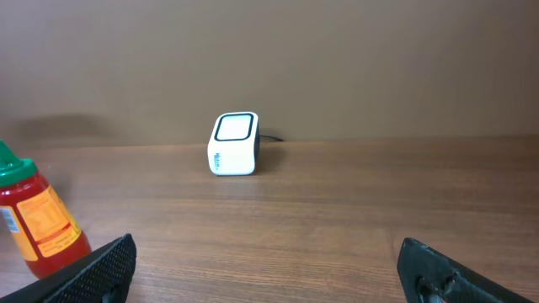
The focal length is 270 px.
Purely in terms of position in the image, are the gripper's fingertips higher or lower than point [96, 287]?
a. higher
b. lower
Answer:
a. higher
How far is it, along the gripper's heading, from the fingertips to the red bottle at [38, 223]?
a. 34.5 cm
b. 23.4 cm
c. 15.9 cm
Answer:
c. 15.9 cm
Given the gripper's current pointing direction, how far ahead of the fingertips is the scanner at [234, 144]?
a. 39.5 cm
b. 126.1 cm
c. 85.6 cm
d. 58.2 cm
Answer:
a. 39.5 cm
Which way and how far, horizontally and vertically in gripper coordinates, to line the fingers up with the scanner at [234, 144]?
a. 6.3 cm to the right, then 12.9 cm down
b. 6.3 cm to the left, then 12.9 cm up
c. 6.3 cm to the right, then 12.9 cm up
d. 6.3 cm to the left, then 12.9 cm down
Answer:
d. 6.3 cm to the left, then 12.9 cm down
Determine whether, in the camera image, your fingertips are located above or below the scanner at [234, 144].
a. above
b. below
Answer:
b. below
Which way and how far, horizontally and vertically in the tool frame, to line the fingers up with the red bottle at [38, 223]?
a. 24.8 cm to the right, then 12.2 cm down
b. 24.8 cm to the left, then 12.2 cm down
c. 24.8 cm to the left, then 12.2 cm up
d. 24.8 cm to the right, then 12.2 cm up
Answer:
b. 24.8 cm to the left, then 12.2 cm down
